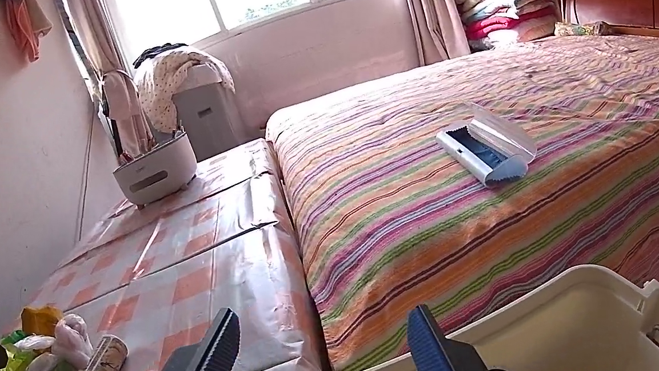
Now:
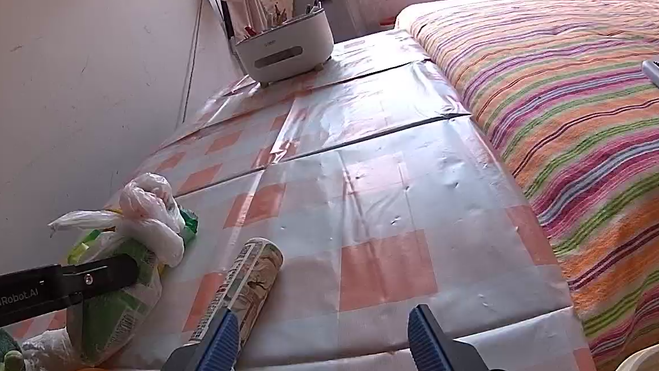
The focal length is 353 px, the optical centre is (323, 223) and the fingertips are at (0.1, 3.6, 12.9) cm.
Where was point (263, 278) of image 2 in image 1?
[111, 360]
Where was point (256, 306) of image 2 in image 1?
out of view
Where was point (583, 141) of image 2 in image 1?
[355, 226]
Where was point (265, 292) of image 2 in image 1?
[114, 369]
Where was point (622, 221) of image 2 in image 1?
[372, 286]
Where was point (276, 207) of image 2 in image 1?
[130, 313]
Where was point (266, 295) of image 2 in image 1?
out of view
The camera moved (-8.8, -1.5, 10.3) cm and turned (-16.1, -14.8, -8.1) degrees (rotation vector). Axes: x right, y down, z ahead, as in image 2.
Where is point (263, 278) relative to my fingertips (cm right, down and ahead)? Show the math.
In image 1: (111, 360)
Lens distortion: too large to triangulate
Estimated depth: about 21.5 cm
Right of the camera = (x - centre x) * depth / focal length = (263 - 323) * 21.5 / 353 = -3.7 cm
Down from the camera = (y - centre y) * depth / focal length = (278 - 223) * 21.5 / 353 = 3.3 cm
From the fingertips = (right, down, depth) - fingertips = (-3.7, 3.3, 21.5) - (0.1, 3.6, 12.9) = (-3.8, -0.3, 8.6) cm
Would closing now pinch that exact spot? no
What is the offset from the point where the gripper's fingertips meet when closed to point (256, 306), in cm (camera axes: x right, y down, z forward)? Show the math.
In image 1: out of view, so can't triangulate
Estimated depth: about 20.4 cm
Right of the camera: about -4.0 cm
Down from the camera: about 4.9 cm
From the fingertips = (right, down, depth) - fingertips = (-4.0, 4.9, 20.4) - (0.1, 3.6, 12.9) = (-4.1, 1.3, 7.5) cm
Would closing now pinch that exact spot? no
